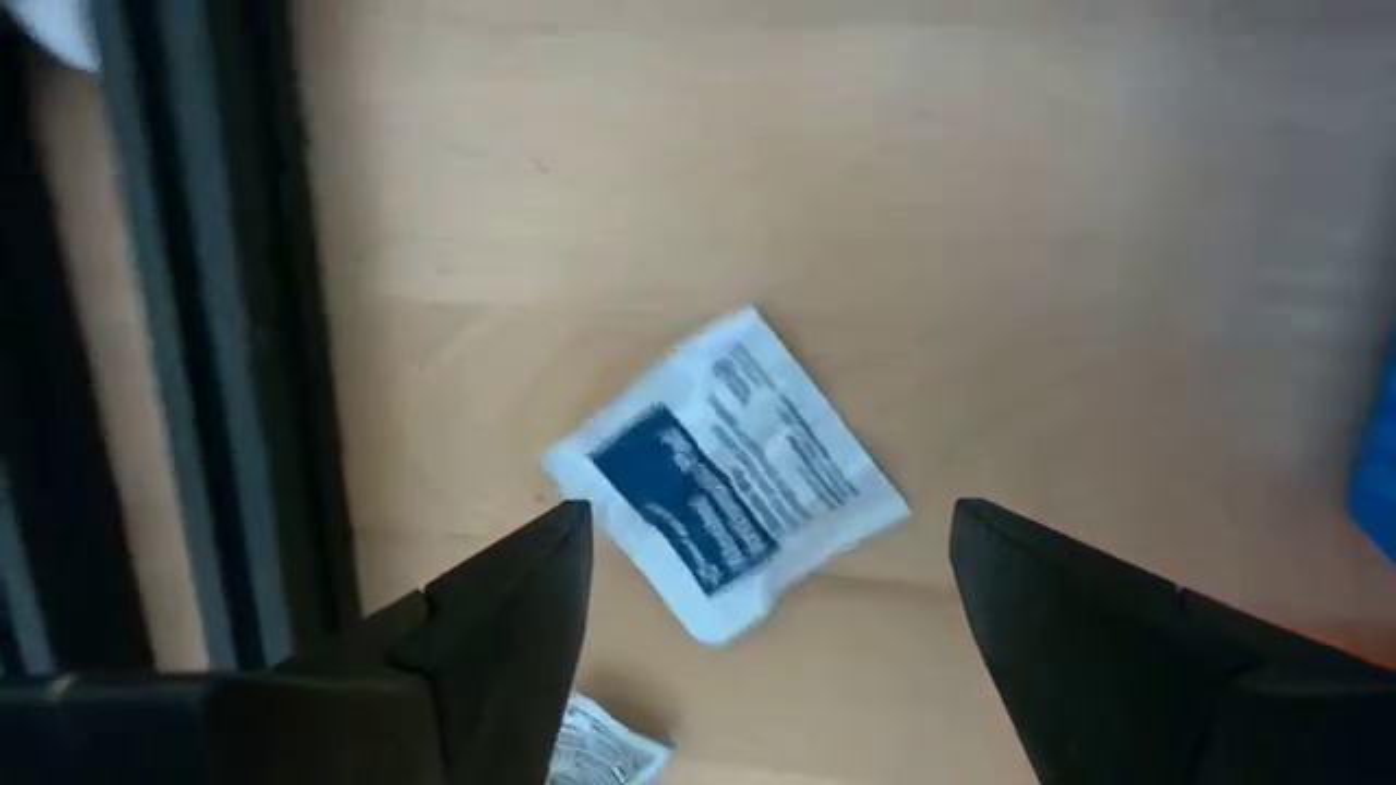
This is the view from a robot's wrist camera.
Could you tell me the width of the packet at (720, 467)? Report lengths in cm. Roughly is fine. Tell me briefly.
Maybe 5 centimeters.
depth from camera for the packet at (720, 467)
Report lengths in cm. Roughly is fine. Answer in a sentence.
The camera is 12 centimeters from the packet at (720, 467).
